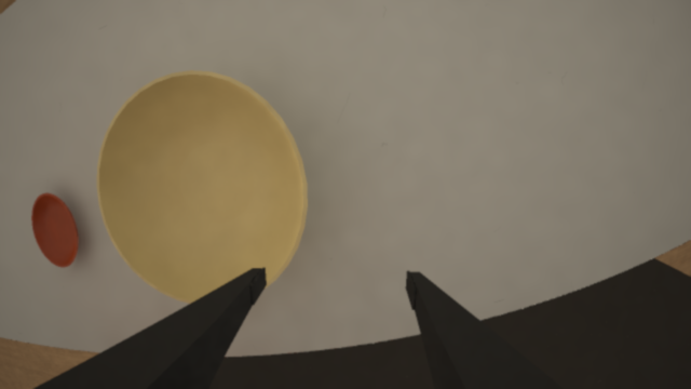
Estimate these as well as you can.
extra camera distance the bowl @ (201, 184) compared to the point at (176, 75):
8 centimeters
extra camera distance the point at (544, 244) compared to the point at (235, 92):
7 centimeters
extra camera distance the point at (43, 340) compared to the point at (673, 78):
7 centimeters
the point at (483, 49) depth from viewpoint:
27 centimeters
